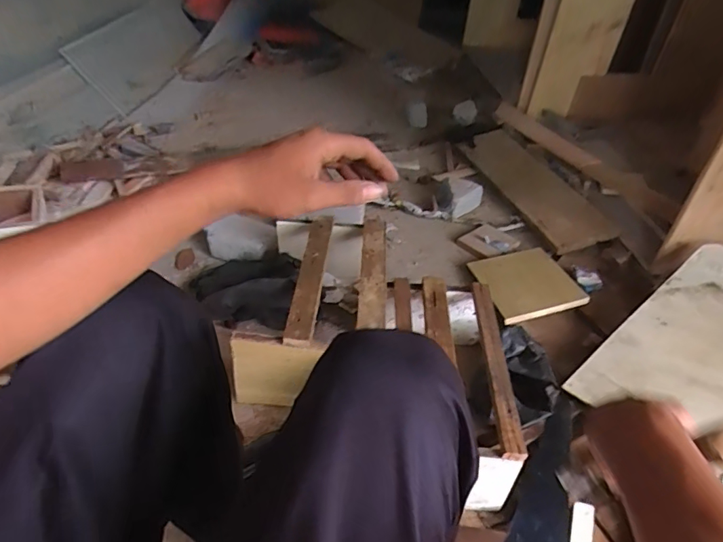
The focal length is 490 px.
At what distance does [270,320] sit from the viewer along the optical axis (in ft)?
3.378

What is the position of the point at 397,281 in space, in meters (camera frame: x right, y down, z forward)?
(0.070, 0.021, 0.950)

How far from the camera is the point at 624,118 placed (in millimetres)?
1943

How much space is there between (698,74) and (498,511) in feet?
5.894

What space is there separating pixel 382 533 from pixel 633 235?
51.51 inches

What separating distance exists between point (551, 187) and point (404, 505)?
1.413 m

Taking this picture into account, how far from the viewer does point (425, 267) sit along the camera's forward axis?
1236mm

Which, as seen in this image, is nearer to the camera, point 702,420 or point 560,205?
point 702,420

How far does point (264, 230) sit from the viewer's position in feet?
4.019

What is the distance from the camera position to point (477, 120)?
1976 millimetres

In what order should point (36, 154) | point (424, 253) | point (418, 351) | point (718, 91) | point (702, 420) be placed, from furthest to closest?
point (718, 91) > point (36, 154) > point (424, 253) > point (702, 420) > point (418, 351)

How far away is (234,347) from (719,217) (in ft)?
3.605

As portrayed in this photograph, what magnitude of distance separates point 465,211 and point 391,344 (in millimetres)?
1162

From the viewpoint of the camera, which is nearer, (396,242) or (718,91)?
(396,242)

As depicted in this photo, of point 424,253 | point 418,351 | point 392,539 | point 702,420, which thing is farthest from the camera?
point 424,253

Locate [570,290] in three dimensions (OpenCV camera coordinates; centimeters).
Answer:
(46.0, 4.4, 107.1)

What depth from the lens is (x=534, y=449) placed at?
80.5cm

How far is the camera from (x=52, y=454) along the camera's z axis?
1.081ft

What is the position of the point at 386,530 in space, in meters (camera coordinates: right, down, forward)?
(0.013, 0.140, 0.262)

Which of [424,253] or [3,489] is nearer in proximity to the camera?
[3,489]

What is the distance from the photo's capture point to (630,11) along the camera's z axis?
5.588 feet

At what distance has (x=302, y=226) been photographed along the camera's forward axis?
109.8cm

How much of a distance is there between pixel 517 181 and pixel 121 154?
1.307 m
